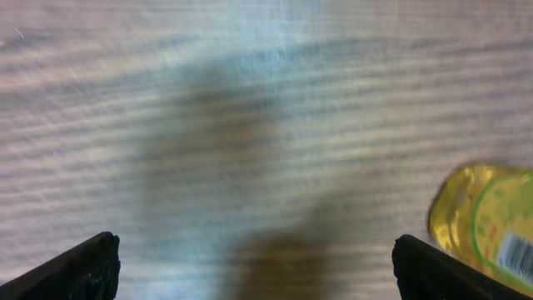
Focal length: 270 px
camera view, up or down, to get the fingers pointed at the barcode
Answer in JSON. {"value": "down"}
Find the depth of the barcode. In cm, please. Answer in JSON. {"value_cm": 11.6}
